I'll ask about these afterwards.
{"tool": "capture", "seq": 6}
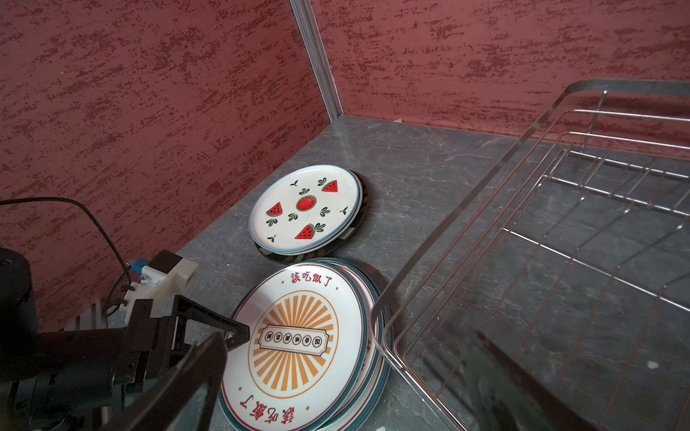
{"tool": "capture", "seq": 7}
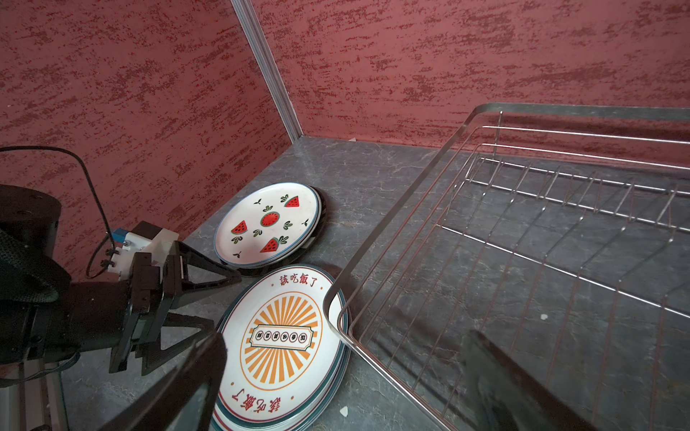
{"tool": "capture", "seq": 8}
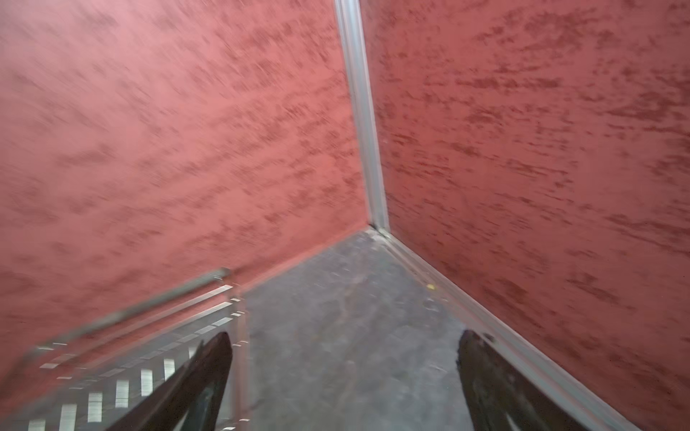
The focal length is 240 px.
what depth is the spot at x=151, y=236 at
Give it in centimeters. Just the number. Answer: 43.1
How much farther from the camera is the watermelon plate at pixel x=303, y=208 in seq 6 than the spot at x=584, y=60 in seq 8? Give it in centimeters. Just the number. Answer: 24.1
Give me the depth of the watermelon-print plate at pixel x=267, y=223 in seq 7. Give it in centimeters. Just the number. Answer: 47.5
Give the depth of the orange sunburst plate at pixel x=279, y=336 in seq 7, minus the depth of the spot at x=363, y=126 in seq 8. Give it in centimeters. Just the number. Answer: -20.6
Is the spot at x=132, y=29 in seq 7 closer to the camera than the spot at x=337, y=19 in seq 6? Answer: yes
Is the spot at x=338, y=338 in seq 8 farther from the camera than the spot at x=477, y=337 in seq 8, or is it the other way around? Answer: spot at x=338, y=338 in seq 8
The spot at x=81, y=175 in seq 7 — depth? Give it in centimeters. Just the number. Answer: 45.9
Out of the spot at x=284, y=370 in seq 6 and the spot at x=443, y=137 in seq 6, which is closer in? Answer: spot at x=284, y=370 in seq 6
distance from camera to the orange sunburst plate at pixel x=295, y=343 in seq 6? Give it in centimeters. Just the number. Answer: 29.0
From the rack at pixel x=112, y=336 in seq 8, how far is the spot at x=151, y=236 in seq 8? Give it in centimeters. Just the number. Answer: 21.2
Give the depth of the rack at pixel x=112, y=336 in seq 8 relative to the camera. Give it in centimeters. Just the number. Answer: 46.4
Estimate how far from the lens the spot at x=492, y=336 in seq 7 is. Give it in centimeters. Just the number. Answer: 27.0
